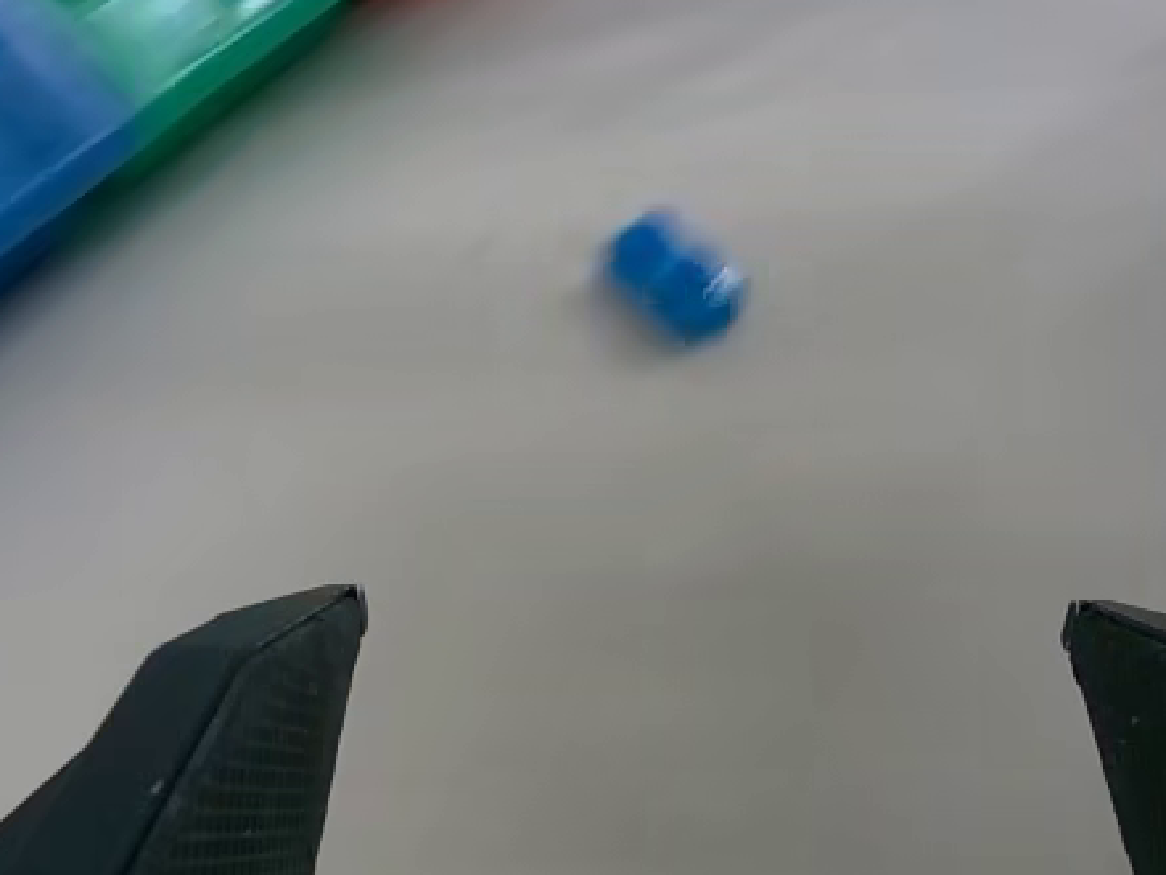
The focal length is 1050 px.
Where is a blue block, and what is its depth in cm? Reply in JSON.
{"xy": [675, 276], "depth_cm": 21.1}
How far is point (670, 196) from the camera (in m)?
0.244
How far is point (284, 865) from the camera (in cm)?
7.9
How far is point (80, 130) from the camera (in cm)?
20.2
